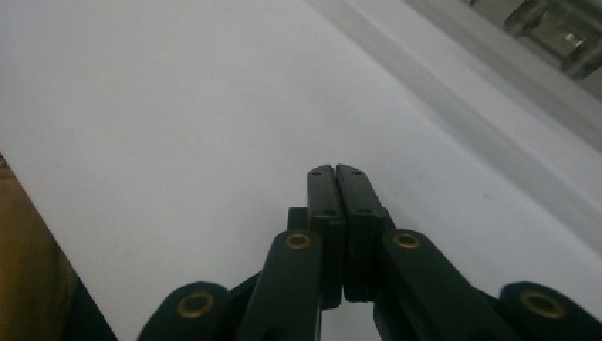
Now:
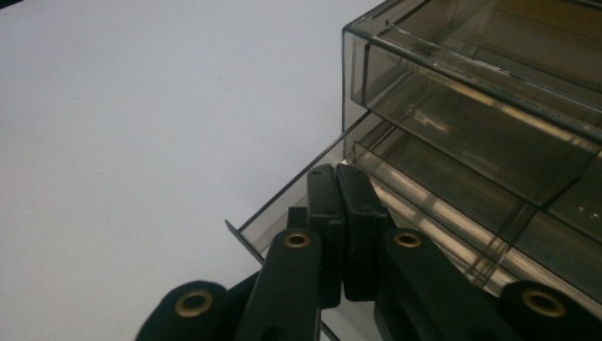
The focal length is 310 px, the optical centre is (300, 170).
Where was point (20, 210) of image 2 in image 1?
out of view
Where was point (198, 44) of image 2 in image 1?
out of view
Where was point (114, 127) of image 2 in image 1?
out of view
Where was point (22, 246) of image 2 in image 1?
out of view
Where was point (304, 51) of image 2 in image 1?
out of view
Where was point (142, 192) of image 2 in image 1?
out of view
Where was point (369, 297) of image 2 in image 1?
on the gripper
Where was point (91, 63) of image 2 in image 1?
out of view
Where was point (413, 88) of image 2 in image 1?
out of view
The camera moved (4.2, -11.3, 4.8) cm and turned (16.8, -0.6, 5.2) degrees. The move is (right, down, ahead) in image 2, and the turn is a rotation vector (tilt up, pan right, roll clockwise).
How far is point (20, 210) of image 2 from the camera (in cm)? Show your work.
In image 1: out of view, so can't triangulate
Estimated depth ≈ 20.5 cm
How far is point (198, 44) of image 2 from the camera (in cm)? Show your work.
In image 1: out of view, so can't triangulate
Estimated depth ≈ 30.0 cm
